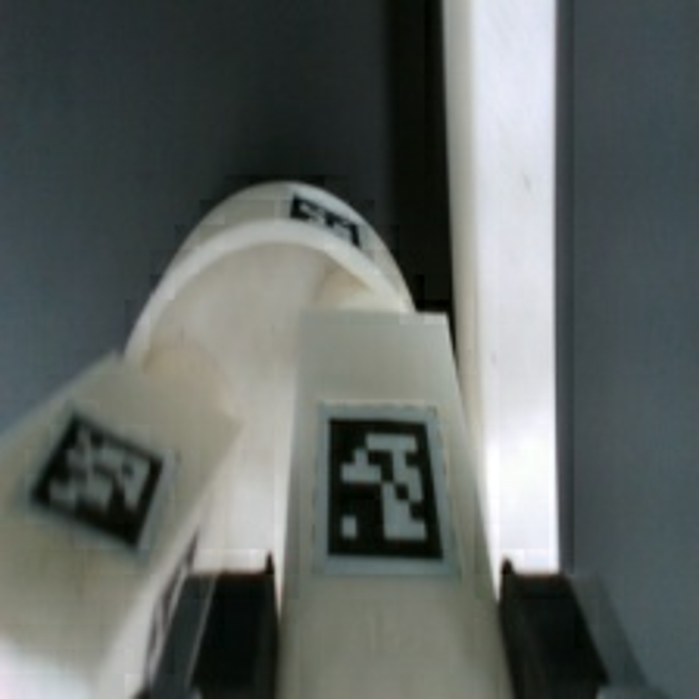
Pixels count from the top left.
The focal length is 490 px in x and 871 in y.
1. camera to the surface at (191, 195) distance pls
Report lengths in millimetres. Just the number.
153
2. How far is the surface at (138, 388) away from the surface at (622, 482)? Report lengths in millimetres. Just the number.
165
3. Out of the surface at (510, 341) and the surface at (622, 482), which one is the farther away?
surface at (622, 482)
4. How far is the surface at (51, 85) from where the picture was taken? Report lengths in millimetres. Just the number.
145
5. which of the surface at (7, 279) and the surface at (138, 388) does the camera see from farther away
surface at (7, 279)
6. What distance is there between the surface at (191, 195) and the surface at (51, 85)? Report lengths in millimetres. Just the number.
43
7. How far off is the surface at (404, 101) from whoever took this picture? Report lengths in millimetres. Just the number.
152
